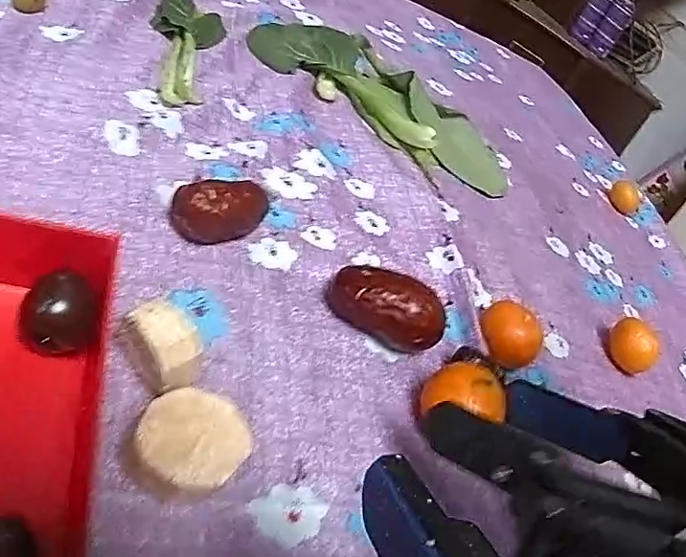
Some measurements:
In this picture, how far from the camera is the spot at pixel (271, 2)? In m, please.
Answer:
0.489
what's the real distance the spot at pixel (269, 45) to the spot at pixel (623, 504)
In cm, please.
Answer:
36.8
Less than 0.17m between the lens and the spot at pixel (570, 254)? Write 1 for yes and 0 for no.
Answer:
0
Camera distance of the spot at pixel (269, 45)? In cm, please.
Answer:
40.1
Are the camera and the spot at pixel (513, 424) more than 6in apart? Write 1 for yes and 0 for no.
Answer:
1
